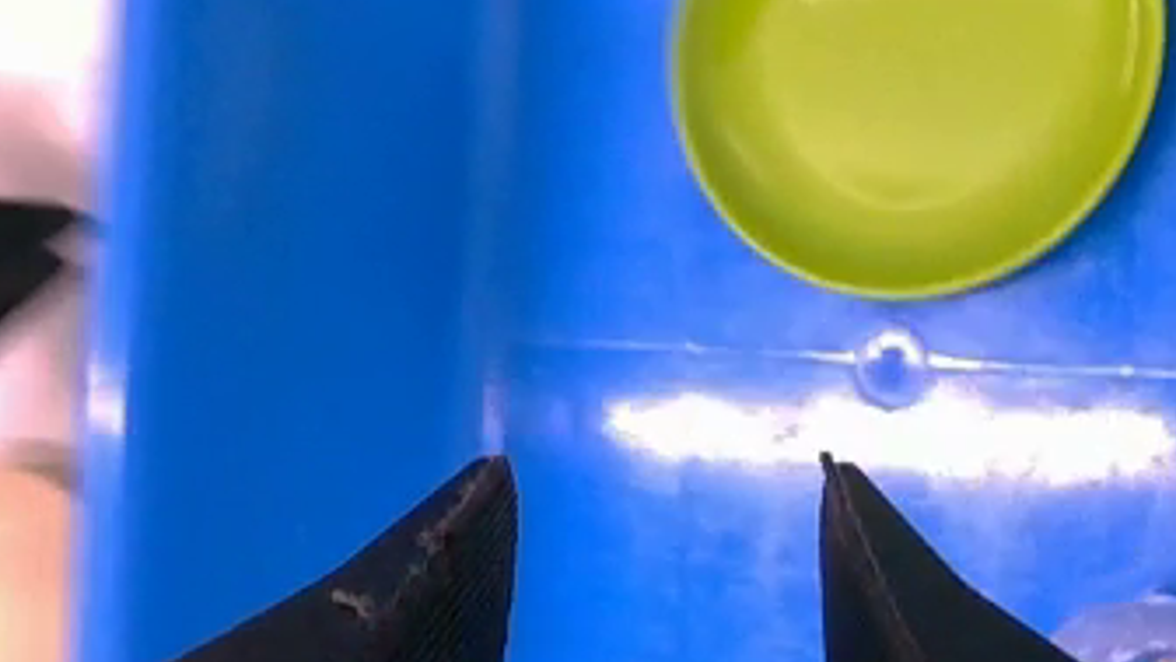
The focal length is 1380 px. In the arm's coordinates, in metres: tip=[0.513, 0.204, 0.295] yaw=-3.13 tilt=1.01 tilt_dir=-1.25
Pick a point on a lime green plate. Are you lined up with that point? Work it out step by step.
Lime green plate: at (915, 43)
Where the gripper would land, going straight down: (1118, 443)
Gap right in the picture ≈ -0.056 m
Gap up in the picture ≈ 0.120 m
Picture right, in the arm's axes = (cos(yaw), sin(yaw)) = (cos(-3.13), sin(-3.13)) = (-1.000, -0.012)
Picture up, in the arm's axes = (-sin(yaw), cos(yaw)) = (0.012, -1.000)
Move = gap right · picture right + gap up · picture up = -0.056 · (-1.000, -0.012) + 0.120 · (0.012, -1.000) = (0.057, -0.119) m
Target = tip + move = (0.513, 0.204) + (0.057, -0.119) = (0.570, 0.085) m
Distance to move = √(0.057² + (-0.119)²) = 0.132 m
Lined up (within 0.02 m)? 0.132 ≥ 0.02, so no
